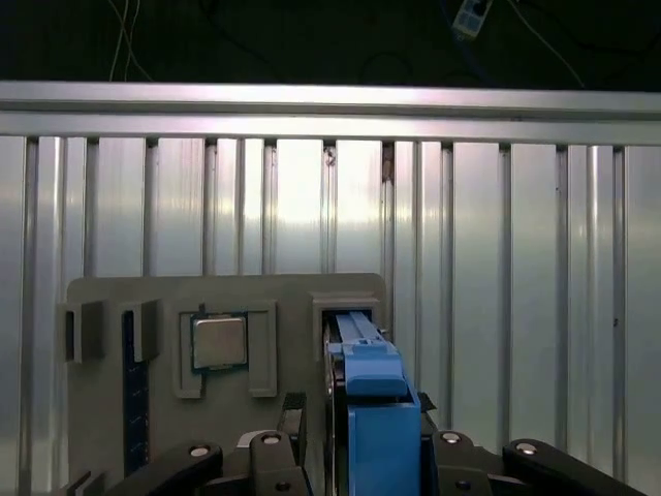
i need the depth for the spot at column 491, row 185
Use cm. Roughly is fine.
28 cm
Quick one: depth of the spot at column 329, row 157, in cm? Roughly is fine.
28 cm
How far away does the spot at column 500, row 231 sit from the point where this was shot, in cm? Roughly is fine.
28 cm
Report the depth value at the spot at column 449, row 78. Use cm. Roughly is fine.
110 cm
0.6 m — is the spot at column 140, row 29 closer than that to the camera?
no
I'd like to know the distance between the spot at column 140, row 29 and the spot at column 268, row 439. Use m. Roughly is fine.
1.29 m
